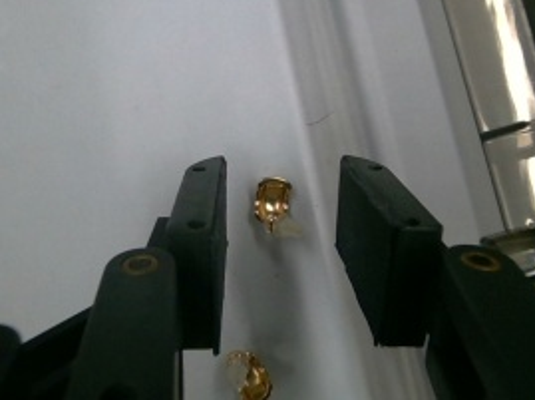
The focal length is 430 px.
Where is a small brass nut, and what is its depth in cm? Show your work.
Location: (273, 192)
Opposite edges: (269, 229), (275, 178)
Size in the image = sqrt((275 - 269)^2 + (229 - 178)^2) = 51 px
True size: about 1.4 cm
Distance = focal length * true size / size in the image = 430 * 1.4 / 51 = 11.8 cm
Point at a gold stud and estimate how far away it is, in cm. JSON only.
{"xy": [245, 369], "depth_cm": 11.4}
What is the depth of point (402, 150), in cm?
12.4
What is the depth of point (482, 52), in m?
0.13
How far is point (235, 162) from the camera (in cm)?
12.3
